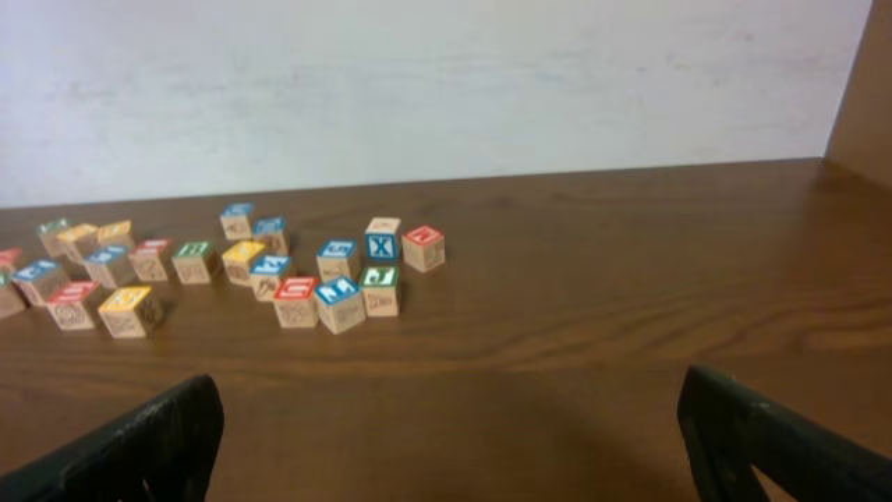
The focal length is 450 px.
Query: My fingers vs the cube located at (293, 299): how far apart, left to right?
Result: 12.0 cm left
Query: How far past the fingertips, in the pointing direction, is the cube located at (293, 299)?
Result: roughly 23.8 cm
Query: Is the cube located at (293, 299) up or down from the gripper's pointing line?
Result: down
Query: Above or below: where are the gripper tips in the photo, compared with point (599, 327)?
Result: below
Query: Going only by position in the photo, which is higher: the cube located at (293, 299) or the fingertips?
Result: the cube located at (293, 299)
